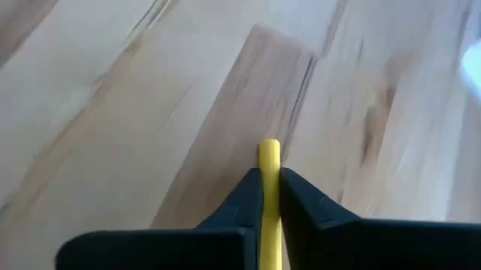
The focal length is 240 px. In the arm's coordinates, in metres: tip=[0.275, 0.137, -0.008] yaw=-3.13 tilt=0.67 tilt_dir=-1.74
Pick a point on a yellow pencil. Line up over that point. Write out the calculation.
Yellow pencil: at (269, 160)
Going straight down, the gripper lands at: (265, 178)
Error right in the image ≈ -0.002 m
Error up in the image ≈ 0.006 m
Image right, in the arm's axes = (cos(yaw), sin(yaw)) = (cos(-3.13), sin(-3.13)) = (-1.000, -0.012)
Image up, in the arm's axes = (-sin(yaw), cos(yaw)) = (0.012, -1.000)
Move = error right × image right + error up × image up = -0.002 × (-1.000, -0.012) + 0.006 × (0.012, -1.000) = (0.002, -0.006) m
New position = tip + move = (0.275, 0.137) + (0.002, -0.006) = (0.277, 0.131) m
Distance to move = √(0.002² + (-0.006)²) = 0.006 m
Lined up before the move (within 0.02 m)? 0.006 < 0.02, so yes
